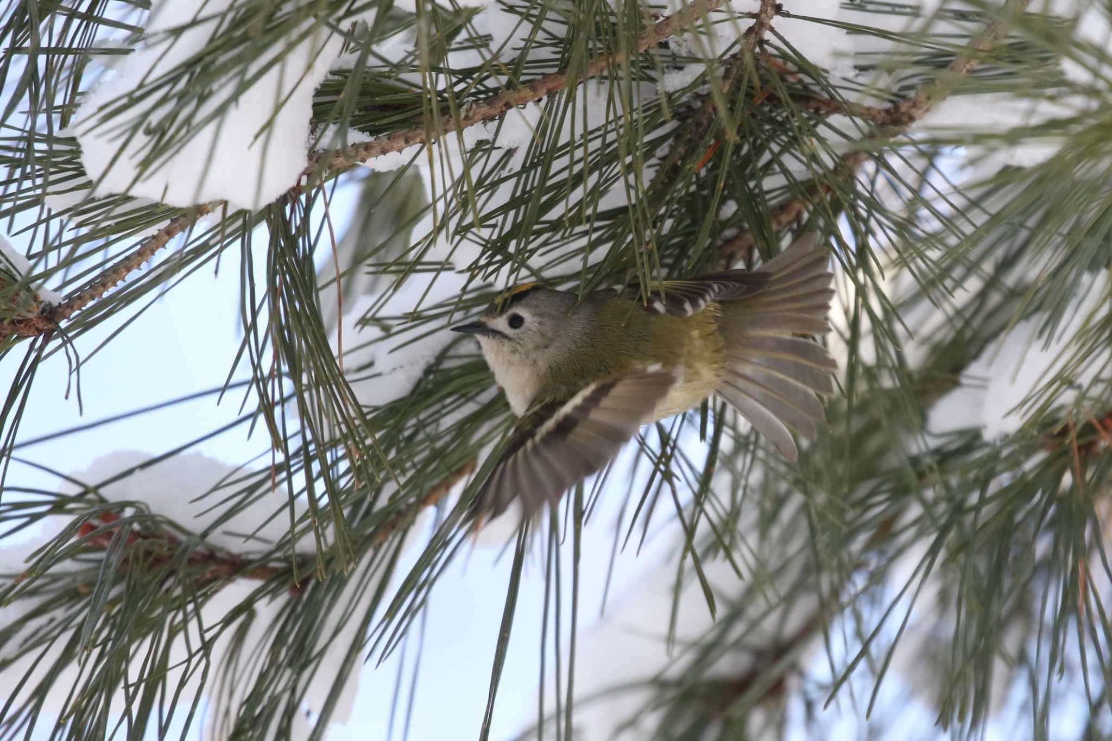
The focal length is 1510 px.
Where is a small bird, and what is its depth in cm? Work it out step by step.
Position in the image: (652, 367)
Opposite edges: (512, 407), (828, 310)
Apparent size = sqrt((828 - 512)**2 + (407 - 310)**2) = 331 px
True size ~ 7.3 cm
Depth = focal length * true size / apparent size = 1510 * 7.3 / 331 = 33.3 cm
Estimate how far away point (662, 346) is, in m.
0.339
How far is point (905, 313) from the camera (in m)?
0.413
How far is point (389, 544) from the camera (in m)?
0.316
